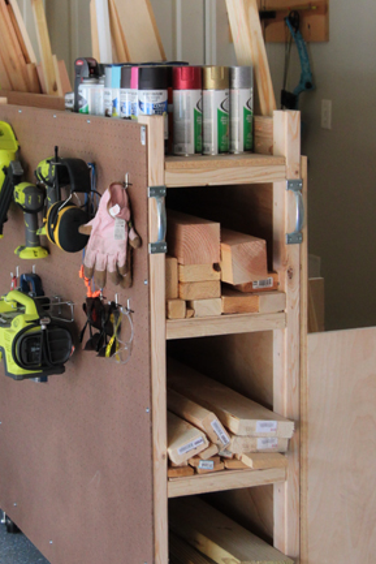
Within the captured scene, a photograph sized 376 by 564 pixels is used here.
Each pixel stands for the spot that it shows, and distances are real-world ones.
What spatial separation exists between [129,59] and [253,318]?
727 mm

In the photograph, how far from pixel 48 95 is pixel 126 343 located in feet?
3.46

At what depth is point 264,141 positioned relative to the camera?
7.45ft

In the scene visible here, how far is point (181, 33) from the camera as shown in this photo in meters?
4.85

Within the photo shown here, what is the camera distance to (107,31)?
248cm

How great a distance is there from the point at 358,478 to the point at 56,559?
0.81m

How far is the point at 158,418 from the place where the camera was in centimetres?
216

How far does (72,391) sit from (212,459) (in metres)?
0.44

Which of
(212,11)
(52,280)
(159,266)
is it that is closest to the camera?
(159,266)

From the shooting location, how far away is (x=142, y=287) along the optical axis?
6.95 feet

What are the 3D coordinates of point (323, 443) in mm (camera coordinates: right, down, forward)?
(289, 343, 2331)

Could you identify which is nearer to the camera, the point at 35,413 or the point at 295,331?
the point at 295,331

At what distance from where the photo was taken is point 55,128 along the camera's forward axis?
245 centimetres

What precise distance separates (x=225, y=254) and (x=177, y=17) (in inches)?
114

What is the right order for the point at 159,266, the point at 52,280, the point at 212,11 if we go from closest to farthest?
1. the point at 159,266
2. the point at 52,280
3. the point at 212,11

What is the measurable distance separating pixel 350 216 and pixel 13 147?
1.82 m

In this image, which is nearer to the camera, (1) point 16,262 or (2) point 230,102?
(2) point 230,102

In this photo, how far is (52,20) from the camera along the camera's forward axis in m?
4.59

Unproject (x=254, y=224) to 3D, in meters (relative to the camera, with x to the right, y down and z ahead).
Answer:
(0.15, -0.13, 2.38)

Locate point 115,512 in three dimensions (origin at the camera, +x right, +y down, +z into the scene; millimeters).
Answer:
(-159, 497, 2344)

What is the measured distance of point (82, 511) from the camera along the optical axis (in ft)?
8.28

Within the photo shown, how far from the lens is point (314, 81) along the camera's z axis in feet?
13.9

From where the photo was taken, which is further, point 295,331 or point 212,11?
point 212,11
